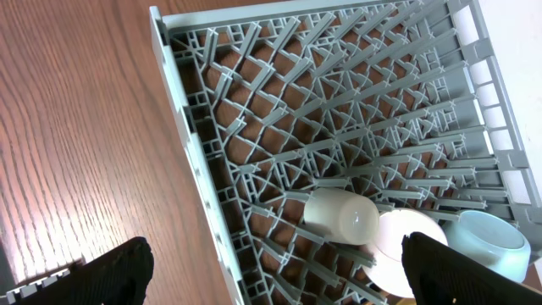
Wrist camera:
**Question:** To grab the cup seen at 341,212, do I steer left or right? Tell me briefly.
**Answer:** Right for the cup seen at 341,212.

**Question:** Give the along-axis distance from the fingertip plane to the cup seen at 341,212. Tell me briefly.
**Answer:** Roughly 19.1 centimeters ahead of the tips.

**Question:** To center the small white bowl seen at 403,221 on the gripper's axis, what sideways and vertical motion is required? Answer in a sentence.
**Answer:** It's 17.5 centimeters to the right and 17.1 centimeters down.

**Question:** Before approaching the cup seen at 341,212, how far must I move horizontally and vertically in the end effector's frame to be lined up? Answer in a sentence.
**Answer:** Aligning the claw with the cup seen at 341,212 in the tool frame takes 8.2 centimeters to the right and 13.4 centimeters down.

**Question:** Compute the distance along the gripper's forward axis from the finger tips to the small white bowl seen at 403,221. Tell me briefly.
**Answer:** The small white bowl seen at 403,221: 21.8 centimeters.

